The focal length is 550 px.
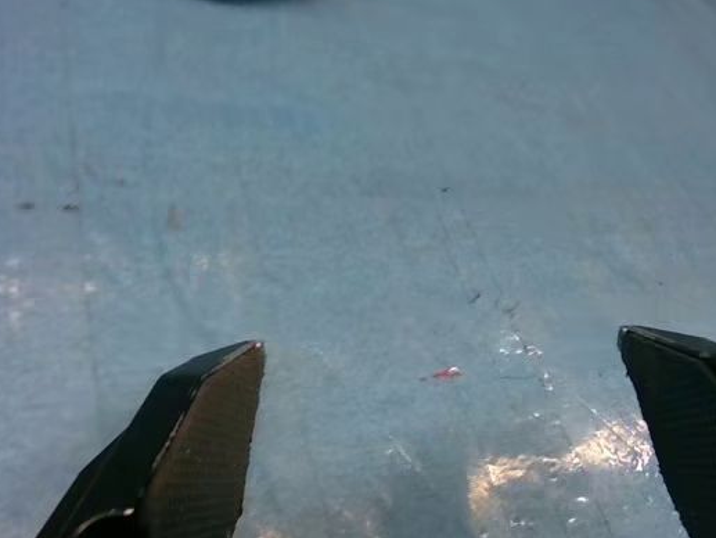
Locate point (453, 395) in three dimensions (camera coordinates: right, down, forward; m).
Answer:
(0.025, 0.033, 0.140)

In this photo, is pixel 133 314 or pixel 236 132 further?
pixel 236 132

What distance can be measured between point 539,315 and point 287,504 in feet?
0.311

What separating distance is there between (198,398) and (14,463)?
0.172 feet

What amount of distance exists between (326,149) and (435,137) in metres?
0.043

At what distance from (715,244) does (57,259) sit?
239mm

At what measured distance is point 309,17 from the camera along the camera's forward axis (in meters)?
0.199

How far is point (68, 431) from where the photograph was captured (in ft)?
0.355

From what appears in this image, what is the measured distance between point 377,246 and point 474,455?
6.3cm

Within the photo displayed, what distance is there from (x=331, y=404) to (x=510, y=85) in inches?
6.42

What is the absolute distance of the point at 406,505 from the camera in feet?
0.398

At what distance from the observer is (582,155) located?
0.719 feet

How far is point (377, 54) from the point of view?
203 millimetres

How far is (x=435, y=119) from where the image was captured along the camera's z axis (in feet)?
0.643

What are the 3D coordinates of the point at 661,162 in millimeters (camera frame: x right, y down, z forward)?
(138, -48, 240)

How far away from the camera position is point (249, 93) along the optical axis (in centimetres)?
17.1

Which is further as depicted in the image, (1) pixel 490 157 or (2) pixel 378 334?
(1) pixel 490 157

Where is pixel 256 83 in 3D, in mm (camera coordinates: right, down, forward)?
(-32, -58, 174)

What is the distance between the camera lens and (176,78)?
0.539 feet

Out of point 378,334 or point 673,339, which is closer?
point 673,339

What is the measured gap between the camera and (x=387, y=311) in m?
0.147

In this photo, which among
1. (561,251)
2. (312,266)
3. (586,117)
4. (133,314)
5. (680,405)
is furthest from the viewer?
(586,117)

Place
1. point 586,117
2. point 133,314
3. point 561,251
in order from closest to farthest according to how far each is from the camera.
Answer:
point 133,314 → point 561,251 → point 586,117
